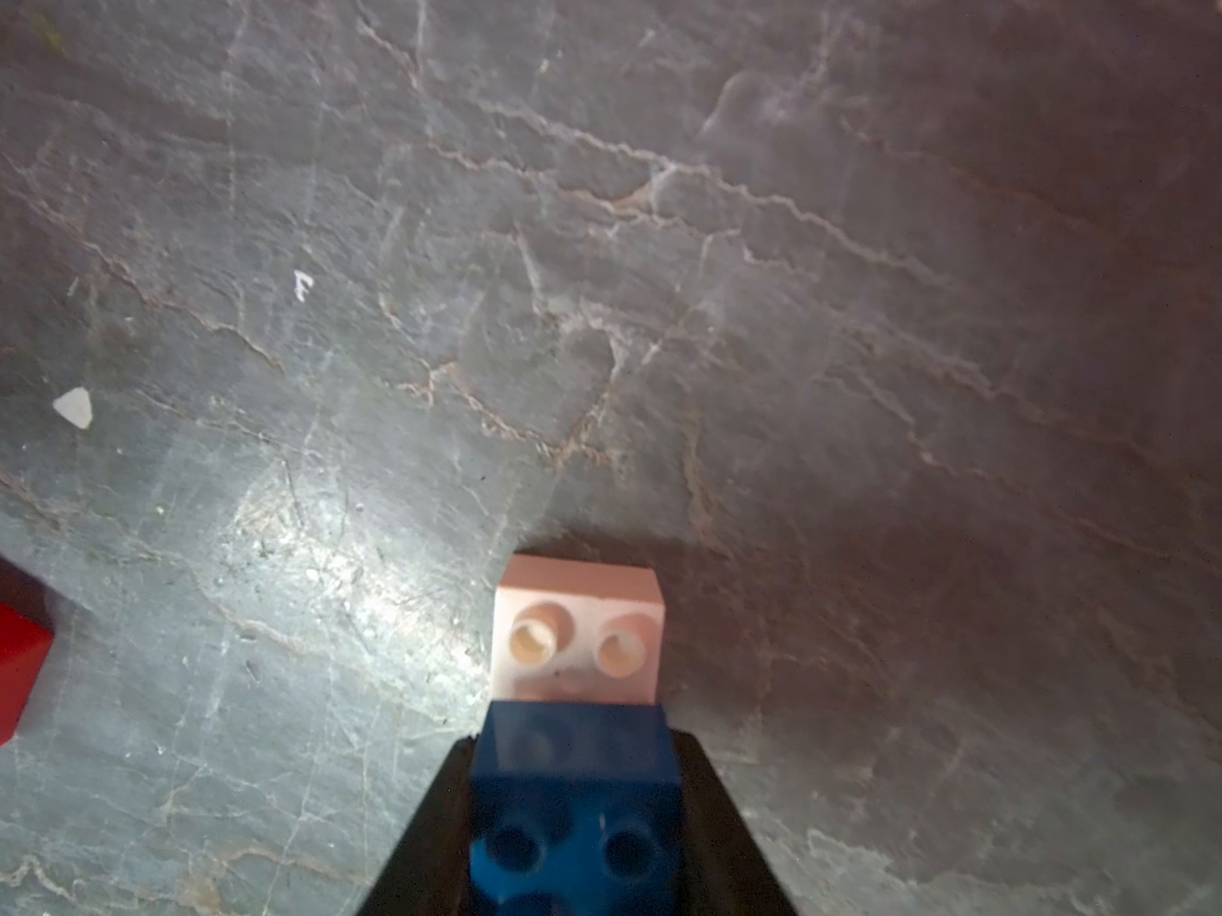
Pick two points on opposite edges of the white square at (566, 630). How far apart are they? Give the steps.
Actual size: about 3.1 cm
Opposite edges: (493, 626), (662, 636)
Apparent size = sqrt((662 - 493)^2 + (636 - 626)^2) = 169 px
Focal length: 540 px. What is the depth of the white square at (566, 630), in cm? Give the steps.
Distance from the camera = focal length * actual size / apparent size = 540 * 3.1 / 169 = 9.9 cm
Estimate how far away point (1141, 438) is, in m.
0.109
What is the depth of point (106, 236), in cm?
11.5
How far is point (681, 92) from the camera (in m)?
0.104
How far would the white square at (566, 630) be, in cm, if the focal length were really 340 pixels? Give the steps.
Distance from the camera = focal length * actual size / apparent size = 340 * 3.1 / 169 = 6.2 cm
